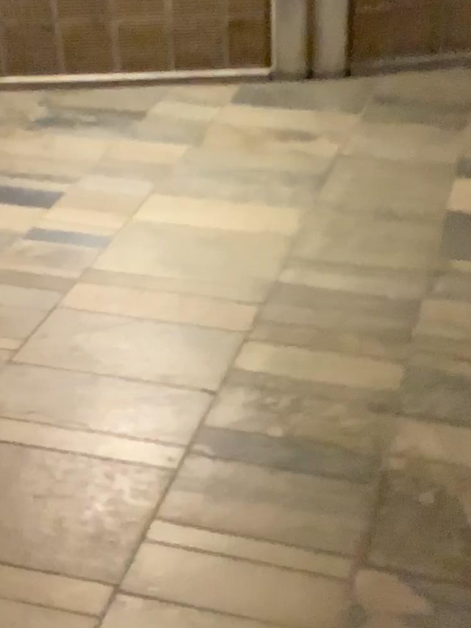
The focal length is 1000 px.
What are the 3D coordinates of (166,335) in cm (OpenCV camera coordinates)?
(-20, 6, 285)

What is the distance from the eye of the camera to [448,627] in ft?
6.41

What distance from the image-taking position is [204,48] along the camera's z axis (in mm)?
4574

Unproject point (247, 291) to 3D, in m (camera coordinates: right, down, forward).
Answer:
(0.04, -0.07, 3.04)

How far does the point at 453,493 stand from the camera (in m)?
2.27

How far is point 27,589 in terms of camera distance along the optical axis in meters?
2.09

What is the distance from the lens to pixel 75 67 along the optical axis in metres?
4.59

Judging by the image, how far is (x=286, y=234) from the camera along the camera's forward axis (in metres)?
3.34

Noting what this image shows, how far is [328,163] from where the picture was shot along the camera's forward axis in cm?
383

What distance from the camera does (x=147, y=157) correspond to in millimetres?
3916

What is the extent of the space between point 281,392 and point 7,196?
1548 millimetres

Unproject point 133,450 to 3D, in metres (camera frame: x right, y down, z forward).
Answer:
(-0.25, 0.32, 2.44)

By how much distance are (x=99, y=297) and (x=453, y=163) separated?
5.11ft

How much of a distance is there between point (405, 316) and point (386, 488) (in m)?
0.73

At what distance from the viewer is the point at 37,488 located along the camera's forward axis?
2.34 meters
